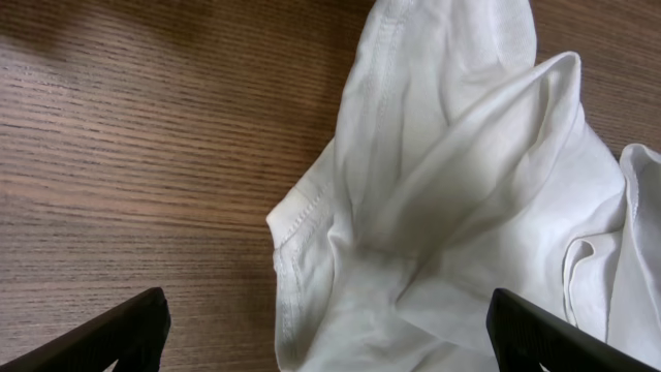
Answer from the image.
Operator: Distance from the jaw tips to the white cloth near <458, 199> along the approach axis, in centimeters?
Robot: Around 6.7 cm forward.
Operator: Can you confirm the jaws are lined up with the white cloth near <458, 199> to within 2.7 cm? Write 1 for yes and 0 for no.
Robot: 0
